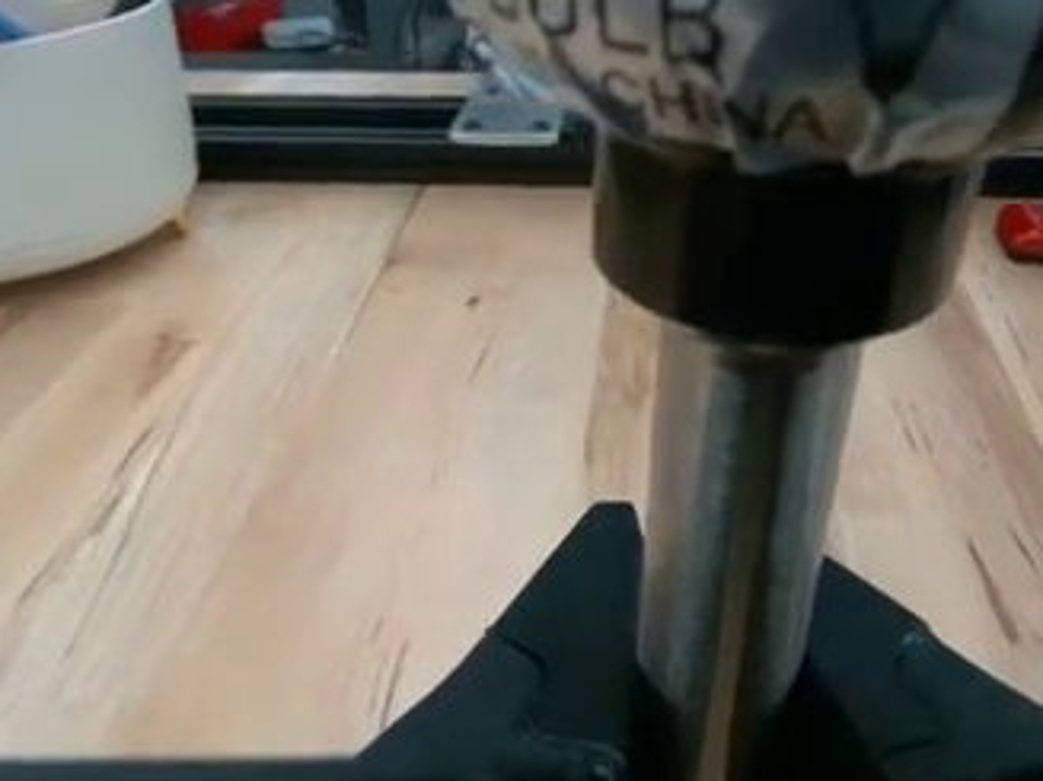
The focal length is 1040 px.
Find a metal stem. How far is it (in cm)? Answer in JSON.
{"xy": [751, 400], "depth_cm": 6.2}
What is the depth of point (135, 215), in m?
0.399
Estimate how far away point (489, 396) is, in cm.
33.0
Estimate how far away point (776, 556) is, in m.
0.066
